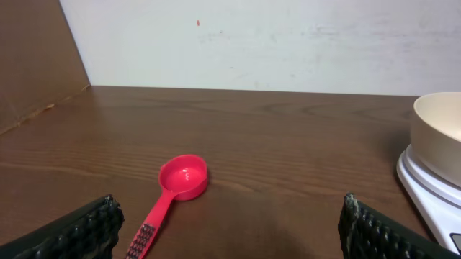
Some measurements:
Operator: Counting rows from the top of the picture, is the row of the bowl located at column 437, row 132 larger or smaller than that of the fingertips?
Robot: Smaller.
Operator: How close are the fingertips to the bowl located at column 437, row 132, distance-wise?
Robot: Roughly 26.8 centimetres.
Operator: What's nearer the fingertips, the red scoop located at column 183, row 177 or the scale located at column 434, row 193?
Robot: The red scoop.
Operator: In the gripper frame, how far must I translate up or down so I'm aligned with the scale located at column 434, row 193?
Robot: 11.4 centimetres down.
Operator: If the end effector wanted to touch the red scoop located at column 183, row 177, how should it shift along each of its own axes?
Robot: 6.9 centimetres to the left, 13.3 centimetres down and 19.6 centimetres forward.
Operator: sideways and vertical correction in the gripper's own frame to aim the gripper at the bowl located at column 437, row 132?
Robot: 21.9 centimetres to the right and 3.8 centimetres down.
